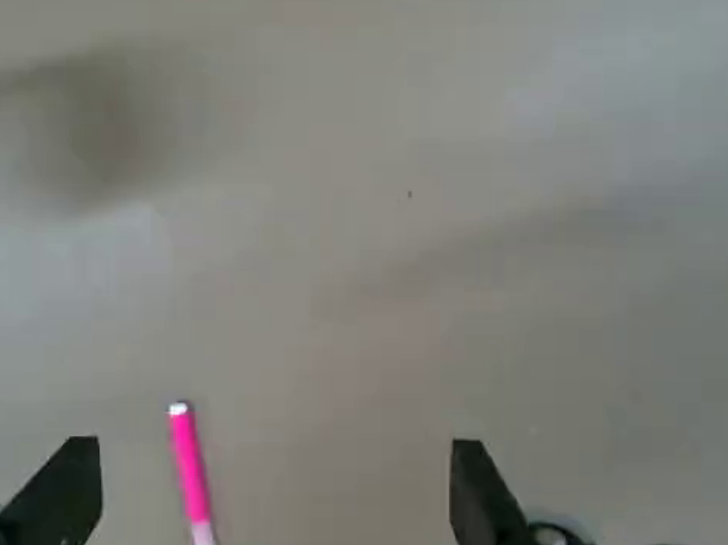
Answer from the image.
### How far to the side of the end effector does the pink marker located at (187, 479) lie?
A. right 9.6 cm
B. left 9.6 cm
B

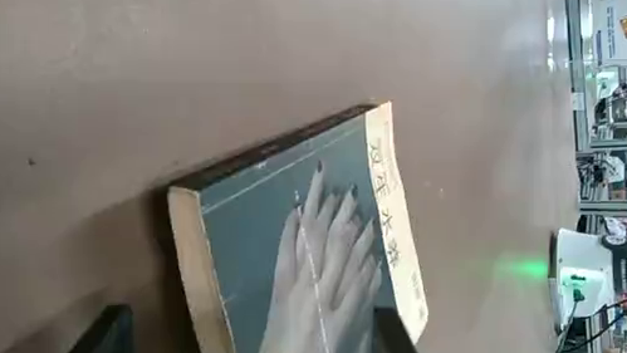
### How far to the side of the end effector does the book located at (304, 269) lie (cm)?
right 1.8 cm

